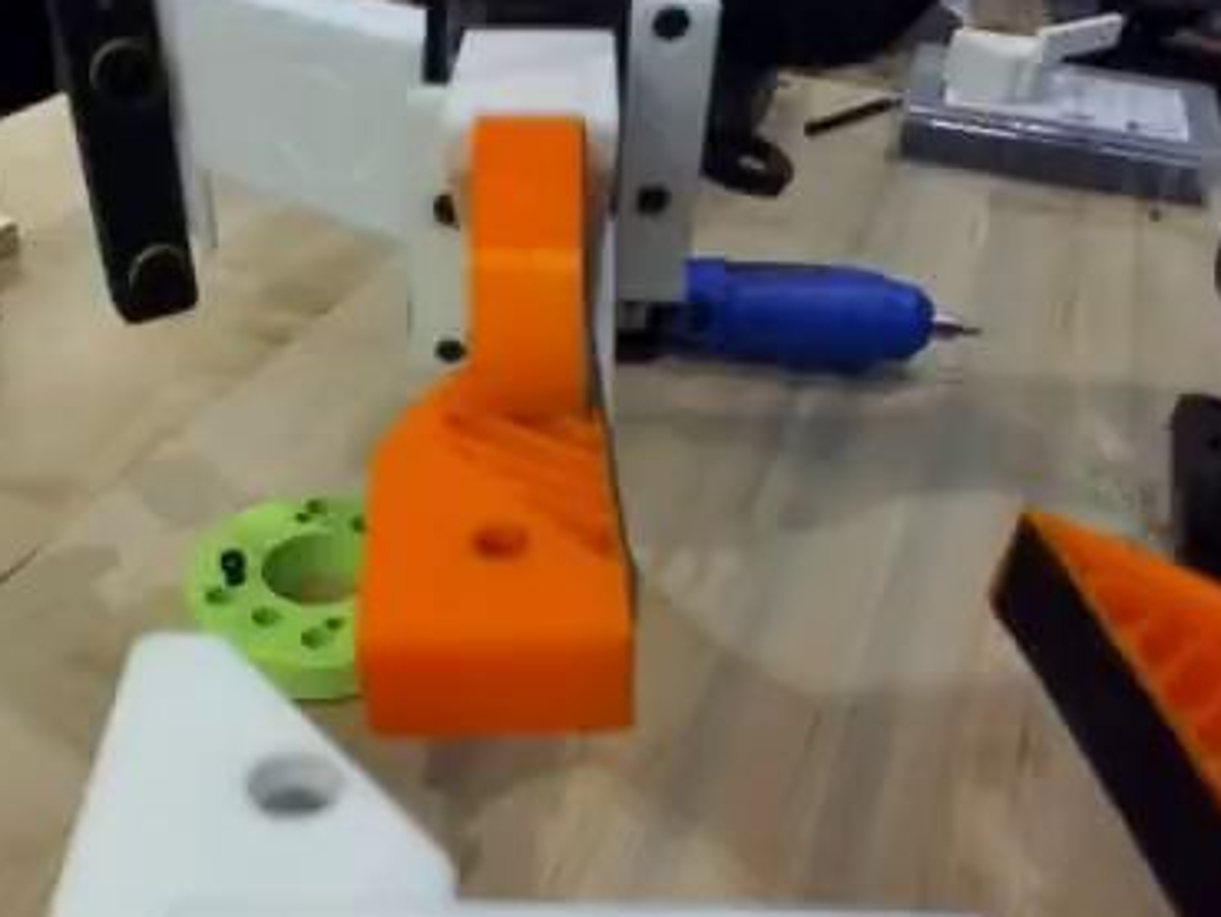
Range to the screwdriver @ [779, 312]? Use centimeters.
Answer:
I'd say 55 centimeters.
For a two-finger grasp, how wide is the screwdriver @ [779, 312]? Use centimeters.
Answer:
5 centimeters, roughly.
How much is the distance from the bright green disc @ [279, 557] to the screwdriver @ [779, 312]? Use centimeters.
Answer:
About 27 centimeters, straight-line.
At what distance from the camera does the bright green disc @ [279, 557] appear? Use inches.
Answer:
It's 17 inches away.
